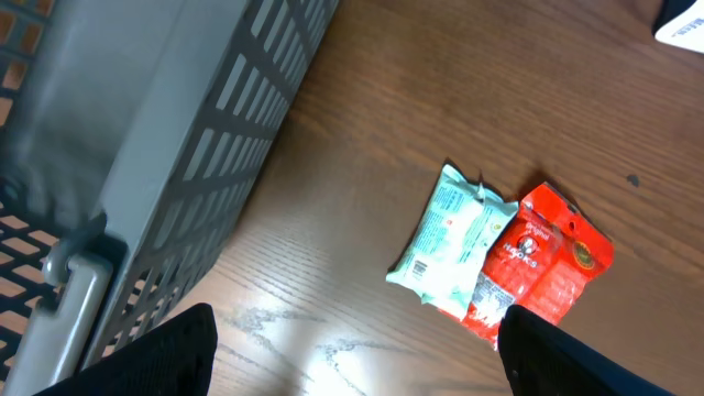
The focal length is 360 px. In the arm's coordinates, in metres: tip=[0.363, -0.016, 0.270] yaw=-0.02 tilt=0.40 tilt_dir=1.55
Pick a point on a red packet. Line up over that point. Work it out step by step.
Red packet: pixel (551, 253)
Going straight down, the gripper lands at: (353, 214)
Gap right in the picture ≈ 0.187 m
Gap up in the picture ≈ -0.031 m
Picture right, in the arm's axes = (cos(yaw), sin(yaw)) = (cos(-0.02), sin(-0.02)) = (1.000, -0.020)
Picture up, in the arm's axes = (-sin(yaw), cos(yaw)) = (0.020, 1.000)
Move = gap right × picture right + gap up × picture up = 0.187 × (1.000, -0.020) + (-0.031) × (0.020, 1.000) = (0.186, -0.035) m
Goal = tip + move = (0.363, -0.016) + (0.186, -0.035) = (0.549, -0.051) m
Length of the move = √(0.186² + (-0.035)²) = 0.189 m
Lined up to begin with (within 0.02 m)? 0.189 ≥ 0.02, so no
